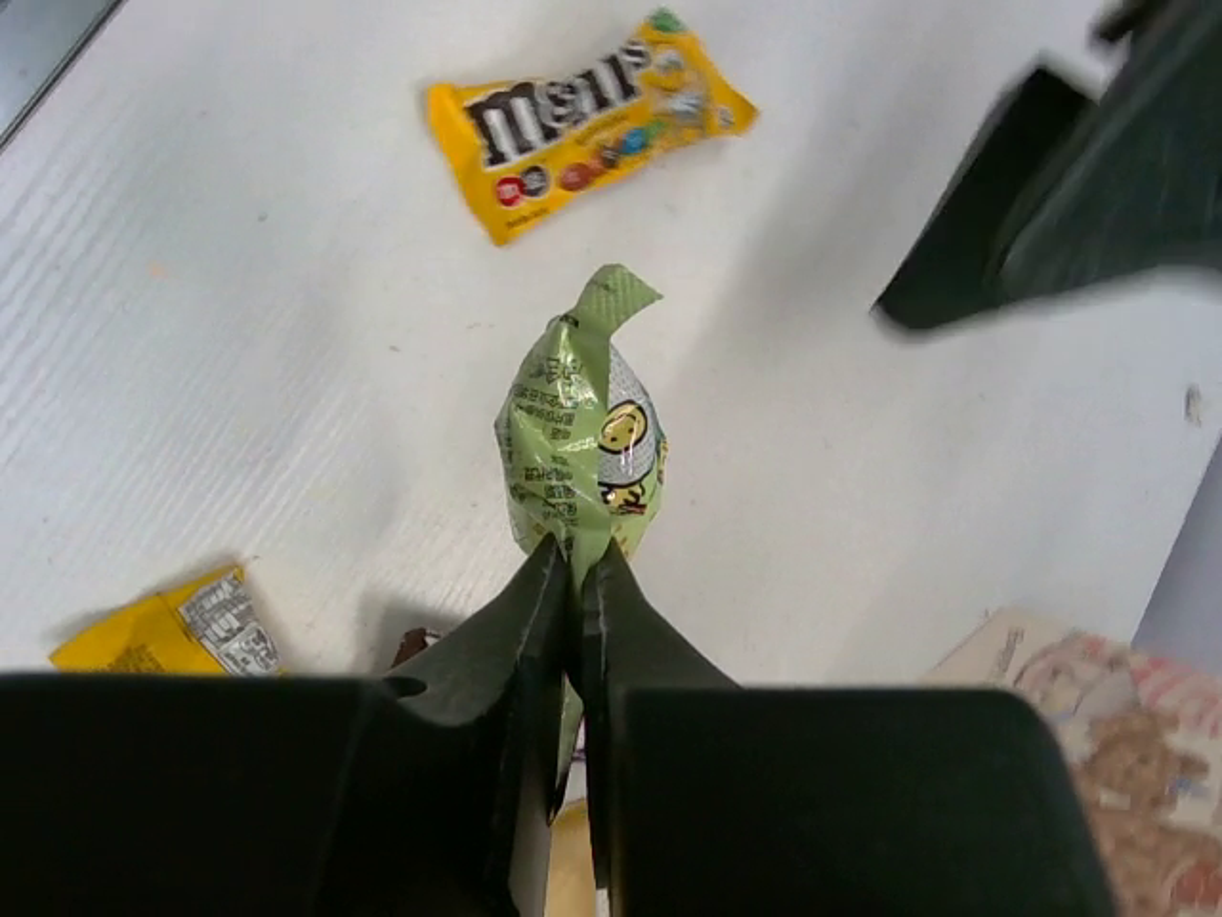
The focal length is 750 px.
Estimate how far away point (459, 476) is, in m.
0.32
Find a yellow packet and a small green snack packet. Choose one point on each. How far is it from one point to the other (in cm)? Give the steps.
Yellow packet: pixel (527, 144), depth ≈ 29.1 cm
Small green snack packet: pixel (579, 434), depth ≈ 13.0 cm
Difference in the image plane ≈ 12.4 cm
Depth difference = 29.1 - 13.0 = 16.1 cm
Straight-line distance = sqrt(difference in the image plane^2 + depth difference^2) = sqrt(12.4^2 + 16.1^2) = 20.3 cm
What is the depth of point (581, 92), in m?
0.29
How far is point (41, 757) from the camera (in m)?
0.03
